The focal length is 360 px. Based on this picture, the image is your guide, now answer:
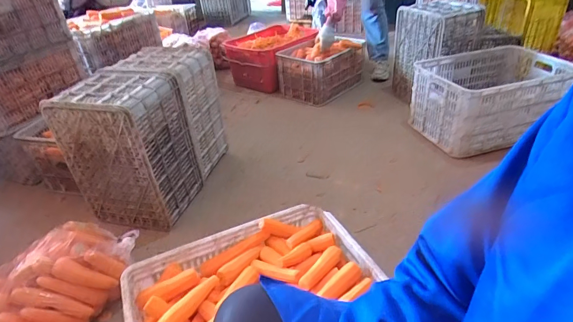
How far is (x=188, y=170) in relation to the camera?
1.47 metres

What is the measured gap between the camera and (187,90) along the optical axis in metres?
1.45

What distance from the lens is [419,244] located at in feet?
1.22

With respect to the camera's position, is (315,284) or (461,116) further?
(461,116)

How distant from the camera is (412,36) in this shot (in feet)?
6.20

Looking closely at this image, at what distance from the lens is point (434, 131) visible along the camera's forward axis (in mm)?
1712

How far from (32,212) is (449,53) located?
2.18 meters

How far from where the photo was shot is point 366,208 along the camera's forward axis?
1360 millimetres

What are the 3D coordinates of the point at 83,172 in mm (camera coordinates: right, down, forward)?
(-728, 41, 1292)

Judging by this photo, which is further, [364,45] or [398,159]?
[364,45]

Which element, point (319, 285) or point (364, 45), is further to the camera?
point (364, 45)

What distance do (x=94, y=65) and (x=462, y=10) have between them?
6.847 feet

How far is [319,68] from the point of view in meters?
2.23

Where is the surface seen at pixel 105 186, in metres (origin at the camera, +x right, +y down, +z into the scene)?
(-0.656, 0.092, 1.304)

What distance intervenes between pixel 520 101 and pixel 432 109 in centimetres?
35.5

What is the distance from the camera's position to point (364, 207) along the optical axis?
1358mm

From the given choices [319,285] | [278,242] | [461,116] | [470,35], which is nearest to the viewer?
[319,285]

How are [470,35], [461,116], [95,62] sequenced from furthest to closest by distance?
[95,62] → [470,35] → [461,116]

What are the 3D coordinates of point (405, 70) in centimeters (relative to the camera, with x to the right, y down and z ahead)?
(68.0, -51.5, 205.1)

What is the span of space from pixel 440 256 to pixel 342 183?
48.12 inches

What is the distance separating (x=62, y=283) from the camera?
0.96 m

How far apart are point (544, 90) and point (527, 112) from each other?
11.3cm

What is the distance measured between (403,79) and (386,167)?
0.77 m
